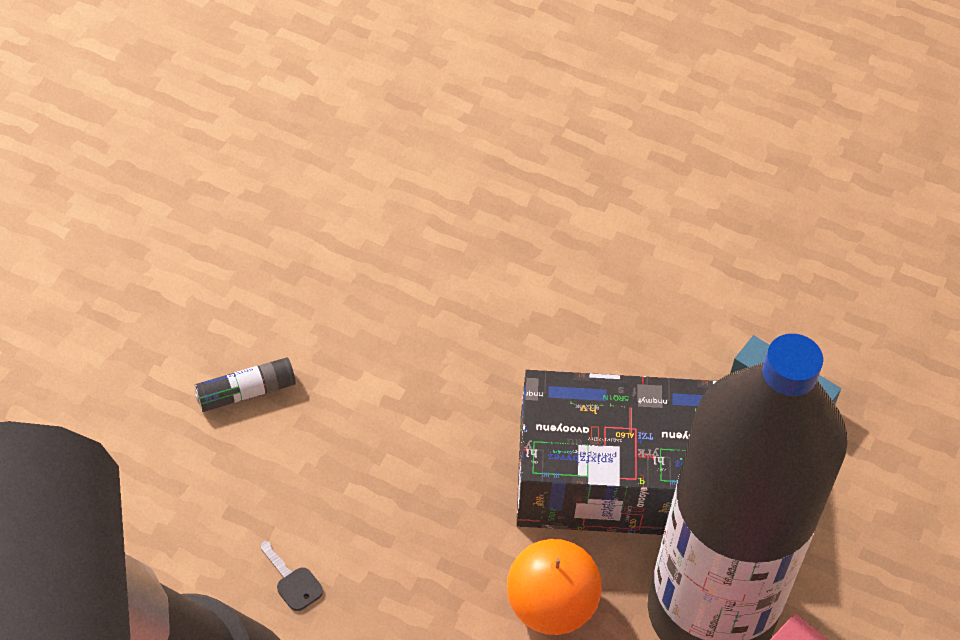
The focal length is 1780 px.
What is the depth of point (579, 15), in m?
1.52
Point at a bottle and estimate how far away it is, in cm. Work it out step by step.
Pixel: (748, 498)
Endpoints: (680, 473), (822, 511)
Size in pixels = sqrt((822 - 680)^2 + (511 - 473)^2) = 147 px
True size: about 8.4 cm
Depth = focal length * true size / size in pixels = 1780 * 8.4 / 147 = 101.7 cm
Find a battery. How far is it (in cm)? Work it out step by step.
Pixel: (244, 384)
Endpoints: (196, 398), (292, 370)
Size in pixels = sqrt((292 - 196)^2 + (398 - 370)^2) = 100 px
True size: about 7.1 cm
Depth = focal length * true size / size in pixels = 1780 * 7.1 / 100 = 126.4 cm
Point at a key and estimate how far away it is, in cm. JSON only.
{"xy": [294, 582], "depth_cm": 120.7}
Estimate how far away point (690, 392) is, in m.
1.23
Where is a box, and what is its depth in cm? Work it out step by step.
Pixel: (602, 449)
Endpoints: (610, 531), (619, 375)
Size in pixels = sqrt((619 - 610)^2 + (531 - 375)^2) = 156 px
True size: about 10.8 cm
Depth = focal length * true size / size in pixels = 1780 * 10.8 / 156 = 123.2 cm
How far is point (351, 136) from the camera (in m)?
1.43
